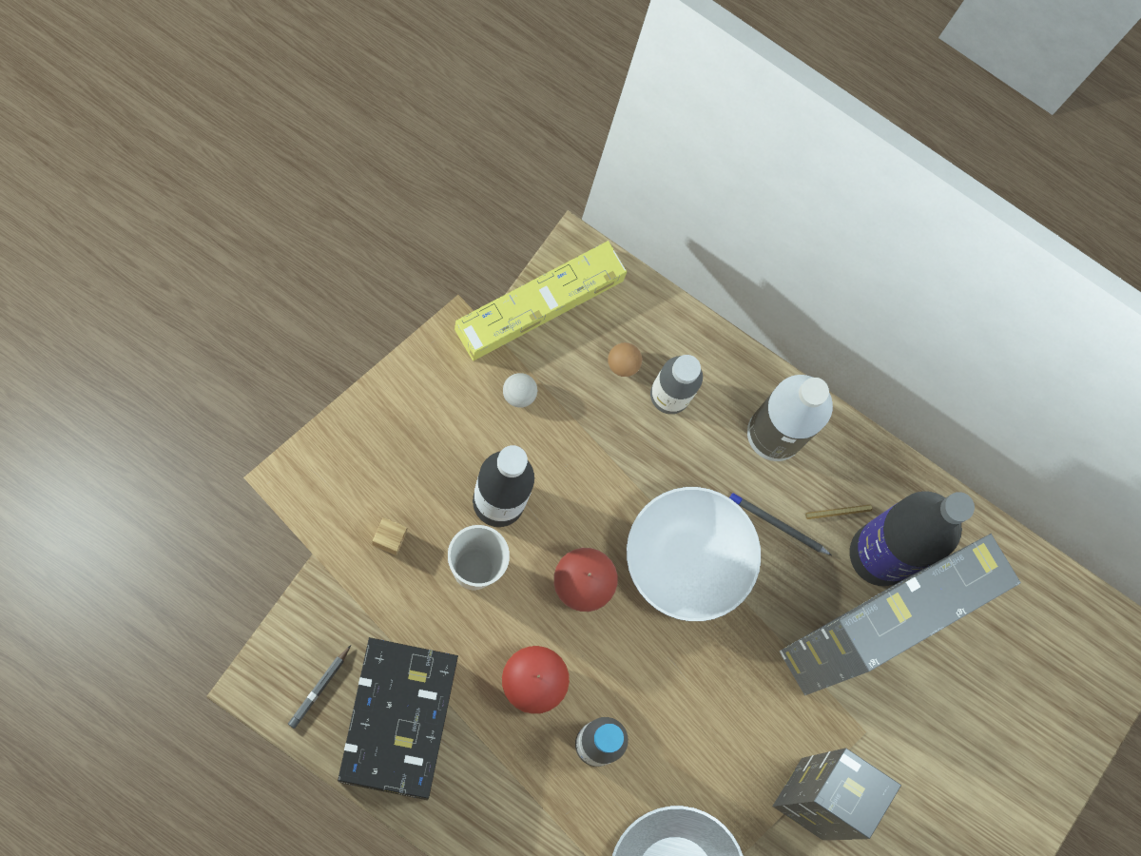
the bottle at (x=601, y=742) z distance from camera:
1.96 metres
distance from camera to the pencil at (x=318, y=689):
2.05 metres
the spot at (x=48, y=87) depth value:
3.11 metres
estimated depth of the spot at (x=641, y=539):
2.11 metres
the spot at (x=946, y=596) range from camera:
1.85 metres
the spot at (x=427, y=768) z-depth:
1.98 metres
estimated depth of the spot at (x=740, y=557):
2.12 metres
